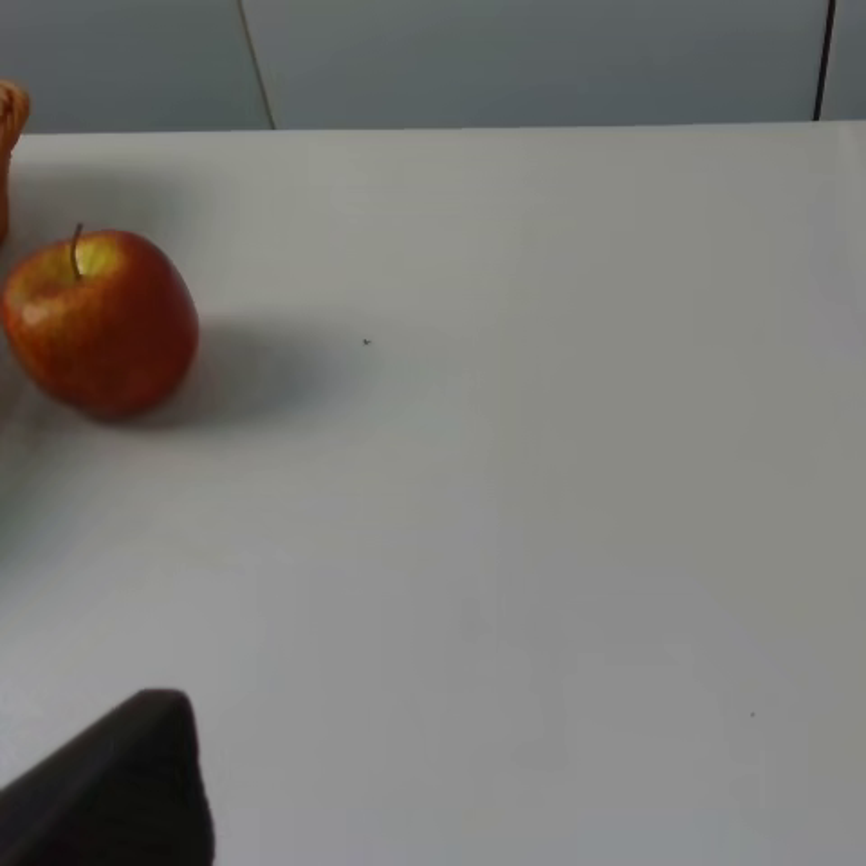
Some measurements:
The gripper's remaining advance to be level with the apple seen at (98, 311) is 35.3 cm.
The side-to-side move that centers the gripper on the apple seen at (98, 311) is 20.5 cm to the left.
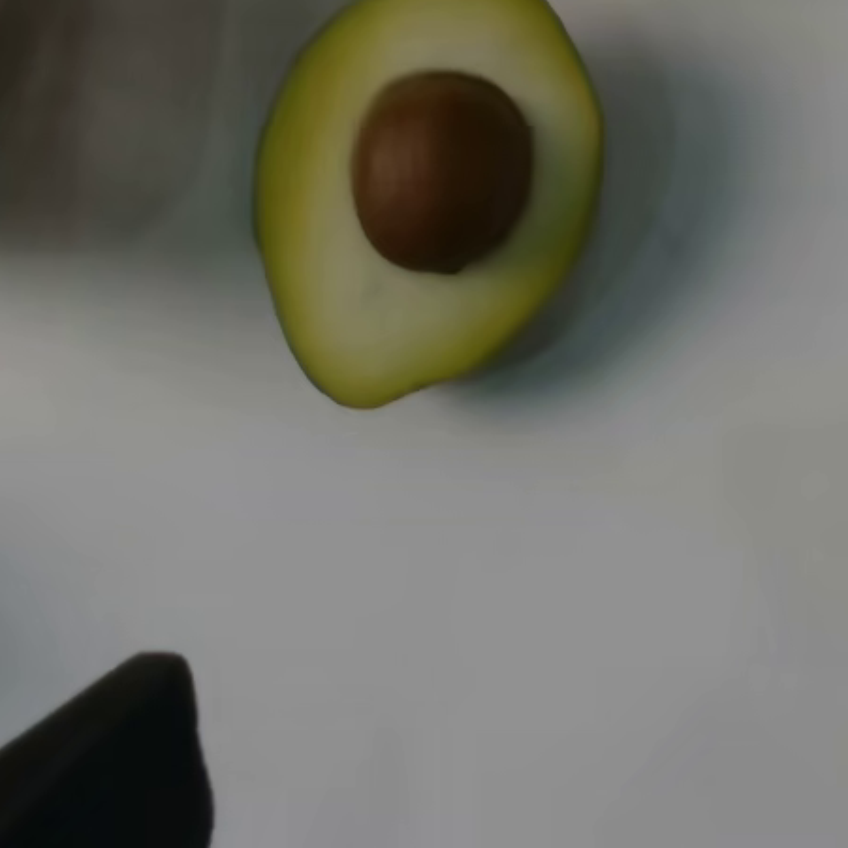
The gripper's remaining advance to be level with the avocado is 10.5 cm.
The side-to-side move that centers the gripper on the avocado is 3.4 cm to the left.
